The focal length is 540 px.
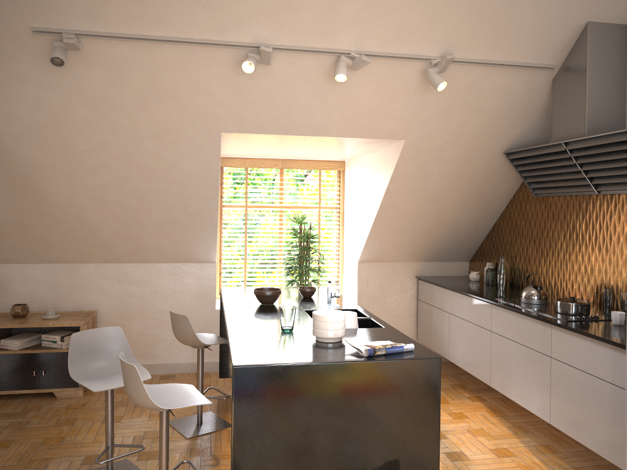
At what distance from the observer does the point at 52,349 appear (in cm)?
456

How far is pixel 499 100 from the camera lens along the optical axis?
13.5ft

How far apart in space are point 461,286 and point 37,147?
3.77 m

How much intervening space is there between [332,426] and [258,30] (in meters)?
2.38

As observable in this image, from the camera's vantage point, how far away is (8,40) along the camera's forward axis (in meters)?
3.30

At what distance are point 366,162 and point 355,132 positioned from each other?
1.21m

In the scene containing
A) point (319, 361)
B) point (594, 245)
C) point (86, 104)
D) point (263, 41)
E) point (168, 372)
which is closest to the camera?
point (319, 361)

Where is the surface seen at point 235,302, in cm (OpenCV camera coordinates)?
(-59, 68, 407)

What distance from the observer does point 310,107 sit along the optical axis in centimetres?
397

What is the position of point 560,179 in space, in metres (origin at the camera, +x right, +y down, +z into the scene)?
(1.92, -0.25, 4.22)

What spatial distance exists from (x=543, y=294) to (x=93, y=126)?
3.53 m

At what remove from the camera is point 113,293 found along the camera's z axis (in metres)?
5.21

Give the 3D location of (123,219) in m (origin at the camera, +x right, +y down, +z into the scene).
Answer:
(-1.65, 0.06, 4.72)

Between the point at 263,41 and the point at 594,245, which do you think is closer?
the point at 263,41

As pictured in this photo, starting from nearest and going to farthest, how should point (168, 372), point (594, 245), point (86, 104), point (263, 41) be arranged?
point (263, 41) < point (86, 104) < point (594, 245) < point (168, 372)

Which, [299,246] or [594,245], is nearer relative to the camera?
[594,245]

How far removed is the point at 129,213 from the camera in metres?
4.67

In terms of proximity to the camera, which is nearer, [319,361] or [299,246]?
[319,361]

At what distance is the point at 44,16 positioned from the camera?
321 centimetres

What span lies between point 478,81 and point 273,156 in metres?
2.57

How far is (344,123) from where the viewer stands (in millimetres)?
4138

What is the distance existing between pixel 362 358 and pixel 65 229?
327 cm

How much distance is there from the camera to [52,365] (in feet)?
15.0
